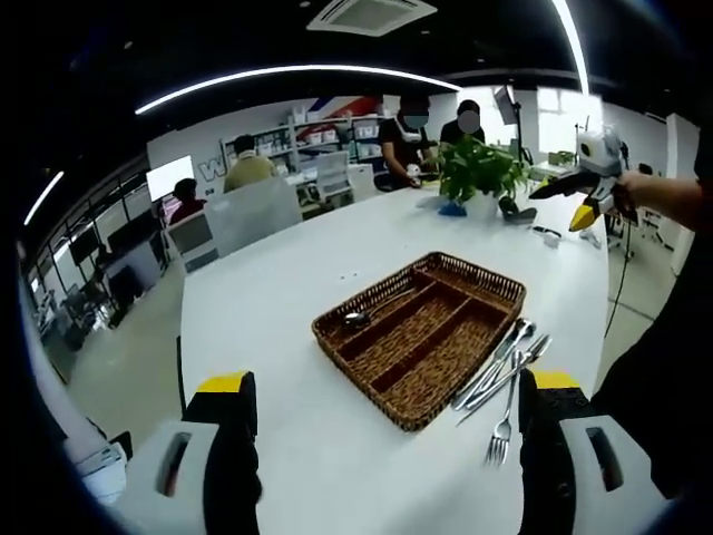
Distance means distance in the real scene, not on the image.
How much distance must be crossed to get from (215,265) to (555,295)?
3.731ft

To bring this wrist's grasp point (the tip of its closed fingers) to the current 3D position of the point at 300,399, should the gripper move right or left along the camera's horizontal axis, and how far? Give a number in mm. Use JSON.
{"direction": "left", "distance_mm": 117}

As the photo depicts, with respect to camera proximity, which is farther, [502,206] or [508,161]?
[502,206]

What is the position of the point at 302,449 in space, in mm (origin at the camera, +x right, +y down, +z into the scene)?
(-100, 235, 238)

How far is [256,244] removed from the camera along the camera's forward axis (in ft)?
3.005

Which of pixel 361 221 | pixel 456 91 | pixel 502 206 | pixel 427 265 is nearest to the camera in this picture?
pixel 427 265

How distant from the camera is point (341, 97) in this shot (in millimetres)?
4098

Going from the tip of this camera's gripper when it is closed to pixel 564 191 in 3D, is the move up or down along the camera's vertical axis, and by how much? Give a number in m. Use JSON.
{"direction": "up", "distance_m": 0.192}

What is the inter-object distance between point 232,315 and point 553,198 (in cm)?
167.2

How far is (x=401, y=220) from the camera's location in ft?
3.019

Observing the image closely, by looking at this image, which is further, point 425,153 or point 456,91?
point 456,91

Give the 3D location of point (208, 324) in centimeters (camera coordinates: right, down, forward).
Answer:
(-43.6, 13.2, 48.6)

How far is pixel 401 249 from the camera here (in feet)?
2.309

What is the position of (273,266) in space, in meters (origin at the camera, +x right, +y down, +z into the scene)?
(-0.335, -0.023, 0.710)

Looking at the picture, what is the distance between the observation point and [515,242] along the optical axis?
0.671 metres

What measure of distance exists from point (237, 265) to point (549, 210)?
1437 mm

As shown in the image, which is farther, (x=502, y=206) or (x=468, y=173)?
(x=502, y=206)

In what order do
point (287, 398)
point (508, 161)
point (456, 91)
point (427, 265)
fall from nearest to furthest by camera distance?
point (287, 398) < point (427, 265) < point (508, 161) < point (456, 91)

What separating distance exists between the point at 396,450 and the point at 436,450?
2.04 inches

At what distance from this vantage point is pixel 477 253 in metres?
0.633

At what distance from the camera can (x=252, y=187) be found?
3.176 ft

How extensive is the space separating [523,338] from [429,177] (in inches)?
54.62

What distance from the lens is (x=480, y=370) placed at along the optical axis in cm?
32.5

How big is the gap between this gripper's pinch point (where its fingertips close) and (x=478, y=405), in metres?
0.253

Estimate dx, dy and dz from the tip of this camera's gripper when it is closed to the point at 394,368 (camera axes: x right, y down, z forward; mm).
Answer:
(29, 86, 197)

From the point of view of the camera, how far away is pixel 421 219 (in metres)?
0.913

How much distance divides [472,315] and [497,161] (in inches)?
21.88
